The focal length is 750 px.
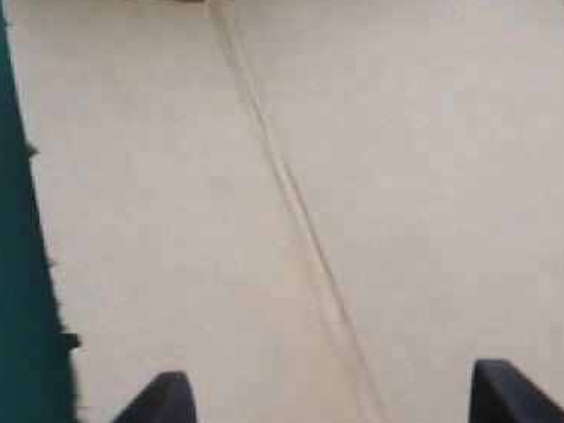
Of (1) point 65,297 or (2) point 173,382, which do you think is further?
(1) point 65,297

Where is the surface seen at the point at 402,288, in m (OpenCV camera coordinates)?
(0.048, 0.031, 0.295)

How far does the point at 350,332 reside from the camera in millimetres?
287

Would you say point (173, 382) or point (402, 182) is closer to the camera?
point (173, 382)

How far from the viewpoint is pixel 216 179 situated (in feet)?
1.06

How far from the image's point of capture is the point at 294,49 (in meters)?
0.36

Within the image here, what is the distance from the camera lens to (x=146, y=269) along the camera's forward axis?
0.997ft

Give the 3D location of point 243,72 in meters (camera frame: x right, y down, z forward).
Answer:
(-0.018, -0.065, 0.351)

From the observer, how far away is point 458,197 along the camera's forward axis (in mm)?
312

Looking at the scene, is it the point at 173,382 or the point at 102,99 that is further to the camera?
the point at 102,99

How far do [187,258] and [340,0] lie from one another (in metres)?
0.15

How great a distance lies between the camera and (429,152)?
1.064 feet

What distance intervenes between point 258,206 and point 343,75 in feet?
0.26

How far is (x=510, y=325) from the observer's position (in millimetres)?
285

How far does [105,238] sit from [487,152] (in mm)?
166

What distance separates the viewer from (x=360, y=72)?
0.35 metres

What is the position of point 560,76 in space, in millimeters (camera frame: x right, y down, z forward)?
(128, -62, 341)

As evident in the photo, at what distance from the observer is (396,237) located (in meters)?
0.31

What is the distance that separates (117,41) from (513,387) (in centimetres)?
30.1

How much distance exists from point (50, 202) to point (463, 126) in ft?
0.59

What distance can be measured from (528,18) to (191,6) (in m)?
0.16
